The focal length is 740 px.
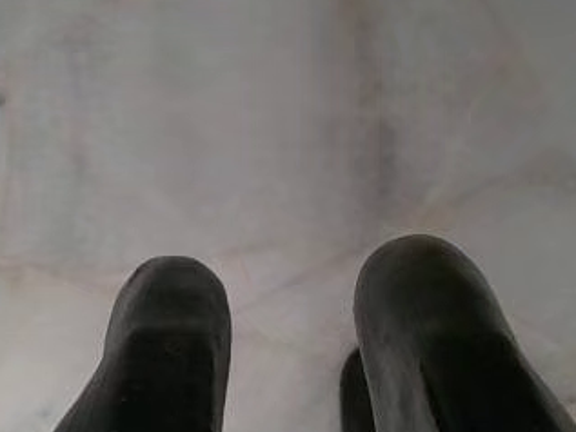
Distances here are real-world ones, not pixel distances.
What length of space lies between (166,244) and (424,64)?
28.0 centimetres

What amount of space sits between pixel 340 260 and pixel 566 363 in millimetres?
212

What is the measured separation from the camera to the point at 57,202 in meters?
0.69

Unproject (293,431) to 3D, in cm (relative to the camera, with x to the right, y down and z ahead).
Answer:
(0.4, 19.2, 65.4)

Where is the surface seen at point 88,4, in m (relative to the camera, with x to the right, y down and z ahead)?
(-0.187, -0.198, 0.693)

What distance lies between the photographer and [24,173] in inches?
27.15

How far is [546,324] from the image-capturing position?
0.65m

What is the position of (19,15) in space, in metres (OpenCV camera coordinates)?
(-0.256, -0.190, 0.699)

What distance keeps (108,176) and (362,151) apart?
0.23 m

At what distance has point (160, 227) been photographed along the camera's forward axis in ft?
2.22

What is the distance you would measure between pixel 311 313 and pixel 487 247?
163 mm

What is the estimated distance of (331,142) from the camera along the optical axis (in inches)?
26.33

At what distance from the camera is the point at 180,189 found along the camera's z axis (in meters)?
0.68

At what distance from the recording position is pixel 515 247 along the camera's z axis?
653 mm

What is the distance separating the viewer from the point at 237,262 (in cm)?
66.9

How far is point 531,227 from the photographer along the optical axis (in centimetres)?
65.3

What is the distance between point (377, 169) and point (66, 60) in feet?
1.00

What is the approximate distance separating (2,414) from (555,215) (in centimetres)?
53.3
